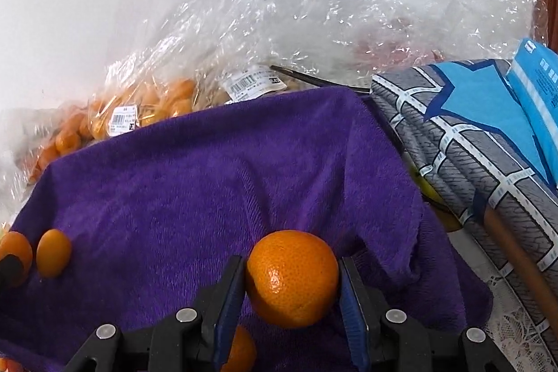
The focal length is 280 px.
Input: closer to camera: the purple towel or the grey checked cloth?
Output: the grey checked cloth
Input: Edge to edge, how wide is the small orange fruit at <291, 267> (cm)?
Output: approx. 4 centimetres
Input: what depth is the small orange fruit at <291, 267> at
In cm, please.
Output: approx. 10 centimetres
